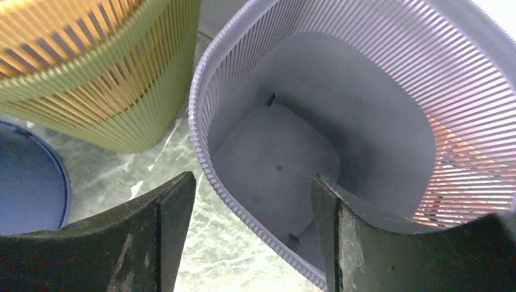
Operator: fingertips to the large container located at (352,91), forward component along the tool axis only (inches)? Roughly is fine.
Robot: Approx. 7 inches.
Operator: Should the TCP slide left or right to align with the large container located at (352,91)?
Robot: Going by the photo, right.
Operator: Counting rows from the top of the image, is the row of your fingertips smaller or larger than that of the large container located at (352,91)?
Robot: The row number is larger for the fingertips.
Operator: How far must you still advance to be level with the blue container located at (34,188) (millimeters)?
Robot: Something like 80 millimeters.
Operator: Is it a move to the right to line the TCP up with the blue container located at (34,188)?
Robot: no
